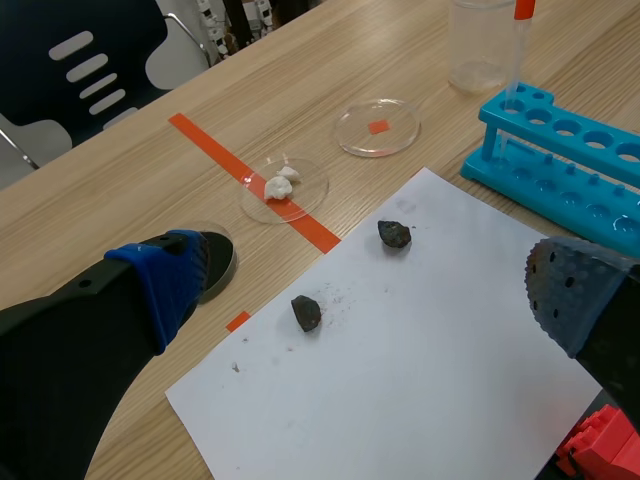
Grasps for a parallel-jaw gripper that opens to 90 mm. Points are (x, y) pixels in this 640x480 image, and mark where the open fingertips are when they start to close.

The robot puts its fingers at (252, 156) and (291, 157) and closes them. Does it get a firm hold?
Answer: No

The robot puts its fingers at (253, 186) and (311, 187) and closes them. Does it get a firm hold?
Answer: Yes

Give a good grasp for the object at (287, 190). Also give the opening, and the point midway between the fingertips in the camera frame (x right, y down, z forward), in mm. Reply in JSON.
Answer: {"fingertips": [[262, 184], [304, 188]], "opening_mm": 46, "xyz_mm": [-41, -61, 393]}

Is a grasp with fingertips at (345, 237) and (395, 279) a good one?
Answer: No

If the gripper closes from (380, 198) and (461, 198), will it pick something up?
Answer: No

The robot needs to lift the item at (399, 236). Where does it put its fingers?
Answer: [[353, 232], [435, 244]]

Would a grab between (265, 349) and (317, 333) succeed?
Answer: No

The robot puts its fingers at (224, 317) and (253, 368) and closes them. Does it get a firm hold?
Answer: No

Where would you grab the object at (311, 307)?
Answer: [[284, 323], [333, 305]]

